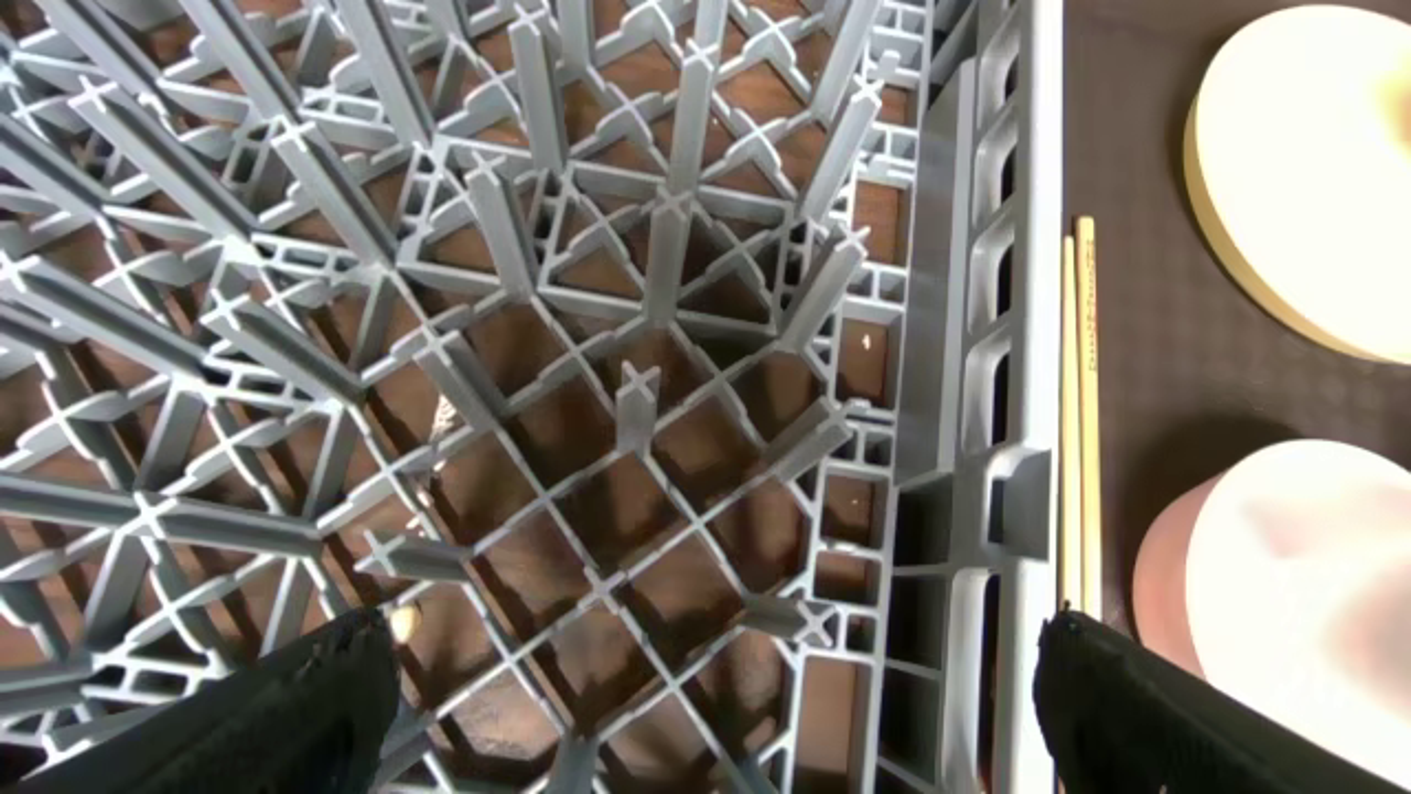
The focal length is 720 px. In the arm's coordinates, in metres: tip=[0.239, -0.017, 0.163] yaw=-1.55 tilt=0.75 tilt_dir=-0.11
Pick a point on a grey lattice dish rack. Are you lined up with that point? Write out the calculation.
Grey lattice dish rack: pixel (554, 398)
Where the gripper would land if it went straight down: (647, 625)
Offset right in the picture ≈ -0.039 m
Offset up in the picture ≈ 0.084 m
Picture right, in the arm's axes = (cos(yaw), sin(yaw)) = (cos(-1.55), sin(-1.55)) = (0.021, -1.000)
Picture up, in the arm's axes = (-sin(yaw), cos(yaw)) = (1.000, 0.021)
Move = offset right × picture right + offset up × picture up = -0.039 × (0.021, -1.000) + 0.084 × (1.000, 0.021) = (0.083, 0.041) m
New position = tip + move = (0.239, -0.017) + (0.083, 0.041) = (0.322, 0.024) m
Distance to move = √(0.083² + 0.041²) = 0.093 m
Lined up (within 0.02 m)? 0.093 ≥ 0.02, so no
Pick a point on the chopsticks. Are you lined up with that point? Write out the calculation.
Chopsticks: pixel (1079, 420)
Where the gripper would land if it went straight down: (647, 625)
Offset right in the picture ≈ 0.173 m
Offset up in the picture ≈ 0.080 m
Picture right, in the arm's axes = (cos(yaw), sin(yaw)) = (cos(-1.55), sin(-1.55)) = (0.021, -1.000)
Picture up, in the arm's axes = (-sin(yaw), cos(yaw)) = (1.000, 0.021)
Move = offset right × picture right + offset up × picture up = 0.173 × (0.021, -1.000) + 0.080 × (1.000, 0.021) = (0.084, -0.171) m
New position = tip + move = (0.239, -0.017) + (0.084, -0.171) = (0.323, -0.188) m
Distance to move = √(0.084² + (-0.171)²) = 0.191 m
Lined up (within 0.02 m)? 0.191 ≥ 0.02, so no
